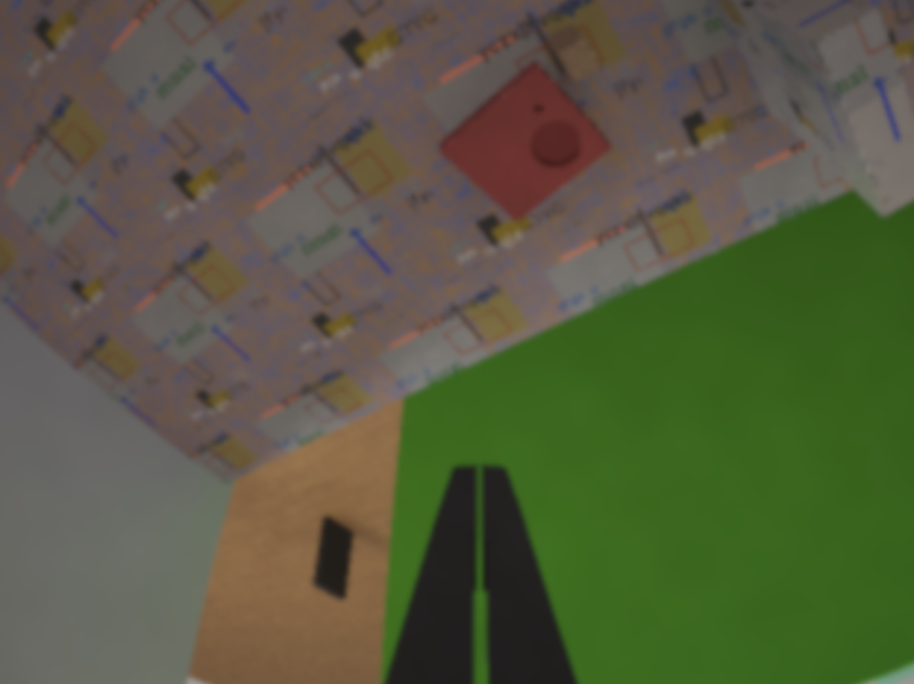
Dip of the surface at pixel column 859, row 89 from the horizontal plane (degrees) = 1°
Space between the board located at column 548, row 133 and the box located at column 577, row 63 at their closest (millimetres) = 14 mm
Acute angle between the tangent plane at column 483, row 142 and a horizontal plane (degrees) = 1°
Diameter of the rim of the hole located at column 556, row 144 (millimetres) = 36 mm
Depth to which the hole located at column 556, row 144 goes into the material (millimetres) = 12 mm
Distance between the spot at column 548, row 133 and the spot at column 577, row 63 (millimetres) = 80 mm
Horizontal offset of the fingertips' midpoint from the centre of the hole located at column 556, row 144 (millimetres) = 70 mm
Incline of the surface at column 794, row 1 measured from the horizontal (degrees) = 90°
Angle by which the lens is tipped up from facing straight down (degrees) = 40°
